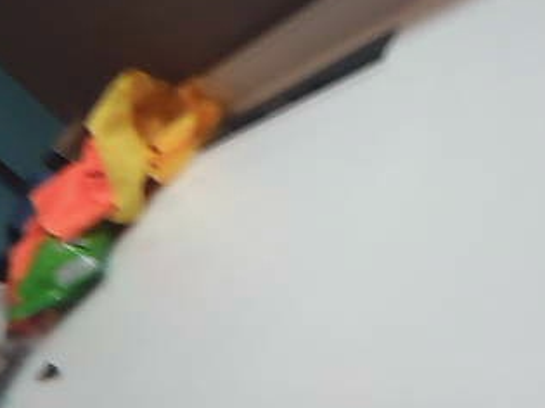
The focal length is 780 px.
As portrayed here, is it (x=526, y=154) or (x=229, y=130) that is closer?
(x=526, y=154)

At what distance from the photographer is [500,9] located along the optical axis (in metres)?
0.633

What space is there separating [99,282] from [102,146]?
206mm

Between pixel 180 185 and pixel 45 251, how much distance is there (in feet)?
0.660

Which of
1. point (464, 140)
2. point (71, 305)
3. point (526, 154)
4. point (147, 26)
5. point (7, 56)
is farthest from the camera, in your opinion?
point (7, 56)

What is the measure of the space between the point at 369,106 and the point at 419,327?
0.305 m

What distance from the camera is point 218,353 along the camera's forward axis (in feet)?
1.892

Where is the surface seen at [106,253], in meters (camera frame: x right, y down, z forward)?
(-0.213, 0.064, 1.000)

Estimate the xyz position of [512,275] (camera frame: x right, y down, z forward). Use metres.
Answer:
(0.116, 0.034, 0.403)

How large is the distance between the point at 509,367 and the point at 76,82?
0.983 metres

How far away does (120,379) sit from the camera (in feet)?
2.224

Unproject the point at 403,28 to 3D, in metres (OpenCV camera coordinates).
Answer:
(0.126, -0.170, 0.766)

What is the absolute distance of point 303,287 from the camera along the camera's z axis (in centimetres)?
55.2

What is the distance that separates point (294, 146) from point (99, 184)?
1.289ft

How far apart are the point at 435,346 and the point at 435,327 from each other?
0.013 metres

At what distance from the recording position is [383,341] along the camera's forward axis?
443 millimetres

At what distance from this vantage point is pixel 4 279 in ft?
3.939

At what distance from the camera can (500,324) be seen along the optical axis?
0.386 m

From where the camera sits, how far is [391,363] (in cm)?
42.5

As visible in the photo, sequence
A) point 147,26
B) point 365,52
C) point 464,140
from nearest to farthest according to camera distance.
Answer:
1. point 464,140
2. point 365,52
3. point 147,26

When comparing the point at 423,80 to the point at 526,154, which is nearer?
the point at 526,154

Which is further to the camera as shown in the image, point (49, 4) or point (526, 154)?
point (49, 4)

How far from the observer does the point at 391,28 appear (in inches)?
31.20
